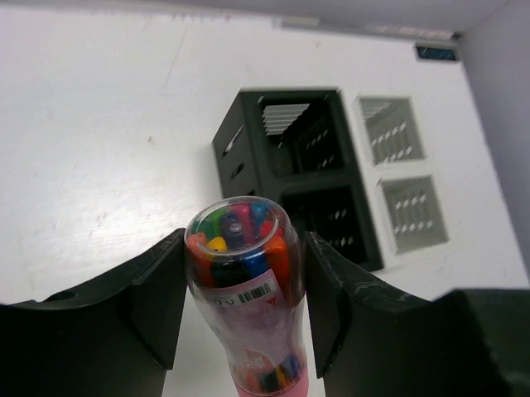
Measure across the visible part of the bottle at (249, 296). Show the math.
Physical size ≈ 4.5 cm
Edges: (195, 299), (303, 295)
Size in the image = sqrt((303 - 195)^2 + (299 - 295)^2) = 108 px
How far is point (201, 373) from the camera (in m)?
0.356
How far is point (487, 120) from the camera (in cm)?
63.3
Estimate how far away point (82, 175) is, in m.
0.356
